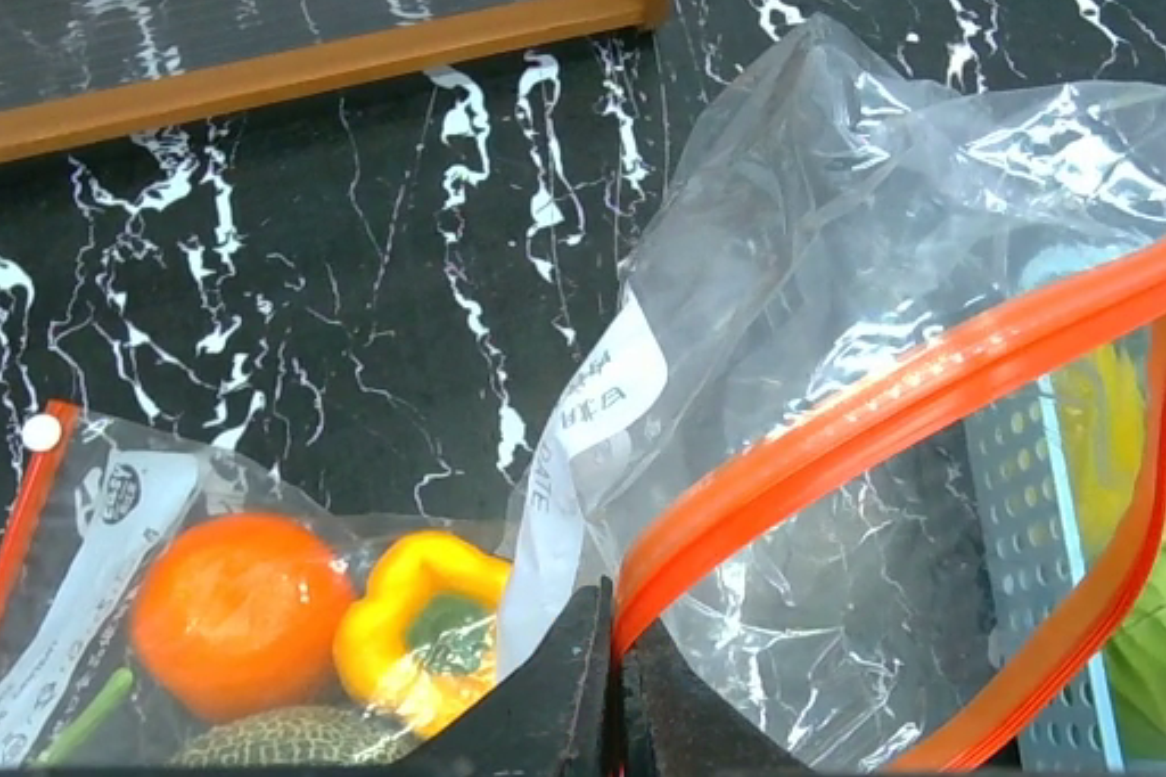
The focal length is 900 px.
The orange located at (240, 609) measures 6.8 centimeters across.
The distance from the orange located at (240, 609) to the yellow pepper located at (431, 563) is 6.4 centimeters.
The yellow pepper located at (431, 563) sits 29.9 centimeters from the camera.
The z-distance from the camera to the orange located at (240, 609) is 29.2 centimeters.
